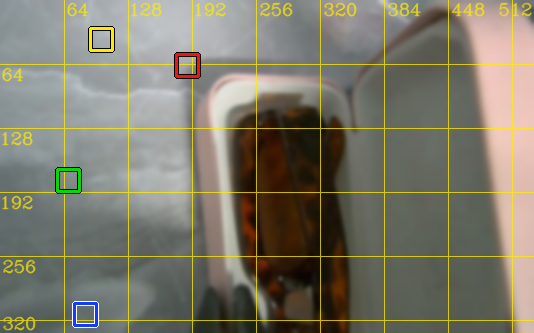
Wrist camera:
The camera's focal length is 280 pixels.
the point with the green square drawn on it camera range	84 millimeters
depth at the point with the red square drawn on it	105 millimeters
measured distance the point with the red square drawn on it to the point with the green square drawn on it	56 millimeters
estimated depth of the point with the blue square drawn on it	85 millimeters
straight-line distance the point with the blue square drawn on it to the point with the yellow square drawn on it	85 millimeters
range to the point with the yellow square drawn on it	90 millimeters
